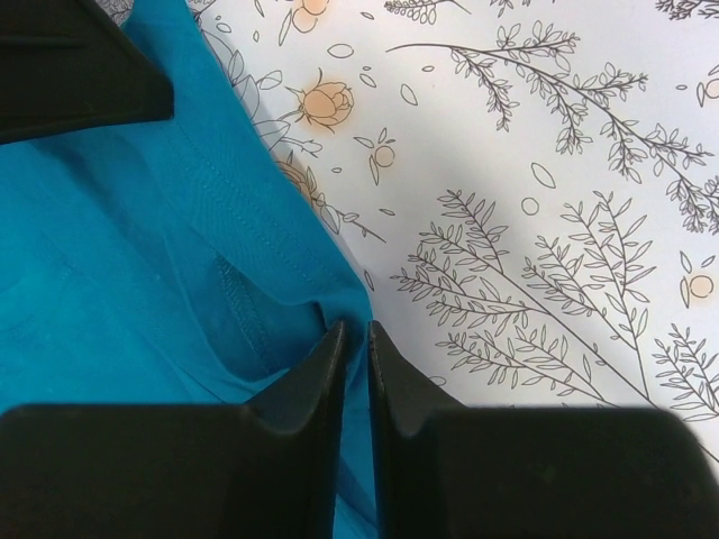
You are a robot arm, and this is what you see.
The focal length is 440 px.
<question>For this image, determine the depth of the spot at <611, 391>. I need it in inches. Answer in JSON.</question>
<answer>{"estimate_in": 6.1}</answer>
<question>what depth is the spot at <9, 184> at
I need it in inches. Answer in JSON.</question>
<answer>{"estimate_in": 7.1}</answer>
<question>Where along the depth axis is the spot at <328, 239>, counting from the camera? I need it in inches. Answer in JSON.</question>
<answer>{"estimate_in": 6.6}</answer>
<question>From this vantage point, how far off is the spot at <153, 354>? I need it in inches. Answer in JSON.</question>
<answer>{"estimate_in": 7.2}</answer>
